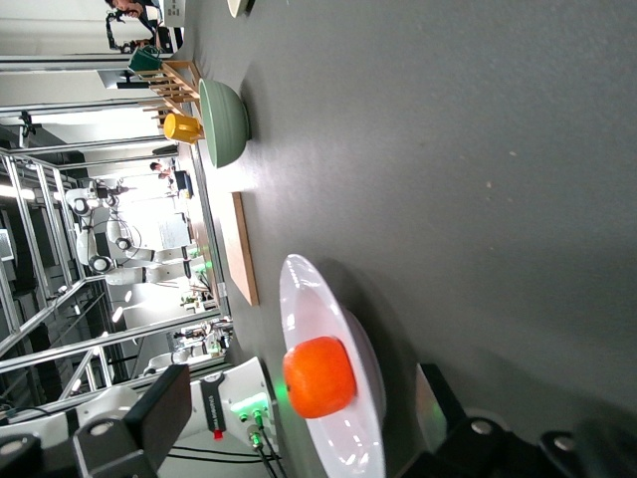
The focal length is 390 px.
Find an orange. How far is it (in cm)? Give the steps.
Location: (317, 368)
Edges: (306, 342), (330, 413)
Span in pixels = sqrt((330 - 306)^2 + (413 - 342)^2) = 75 px
Real span: about 6.3 cm
Depth = focal length * real span / span in pixels = 390 * 6.3 / 75 = 32.8 cm
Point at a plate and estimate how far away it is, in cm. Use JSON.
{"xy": [345, 437], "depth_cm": 34.9}
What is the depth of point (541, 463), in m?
0.095
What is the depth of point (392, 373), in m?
0.281
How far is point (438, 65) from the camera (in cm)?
17.7
